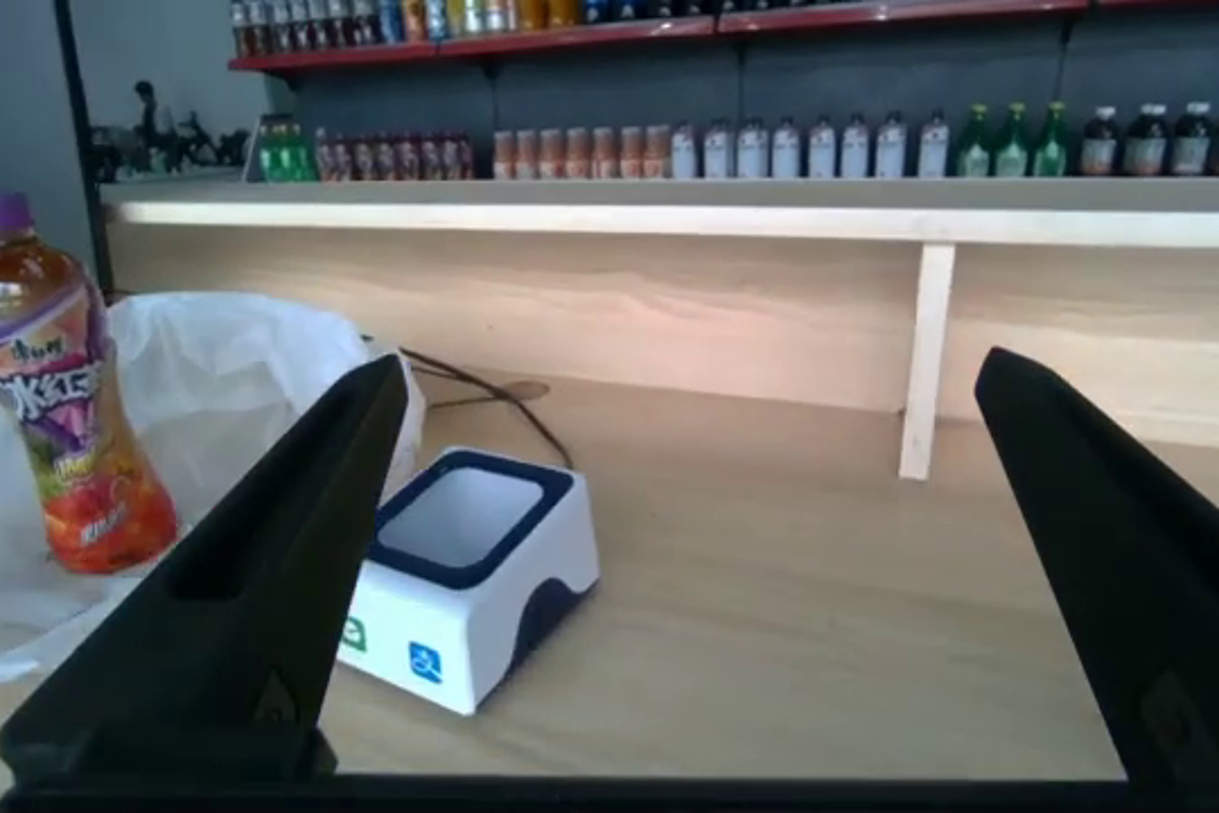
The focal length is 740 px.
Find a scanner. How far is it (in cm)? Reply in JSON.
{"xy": [466, 577], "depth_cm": 32.9}
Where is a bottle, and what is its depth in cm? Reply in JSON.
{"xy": [48, 387], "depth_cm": 41.2}
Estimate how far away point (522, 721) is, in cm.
33.2
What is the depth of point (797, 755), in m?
0.308
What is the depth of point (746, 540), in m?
0.449
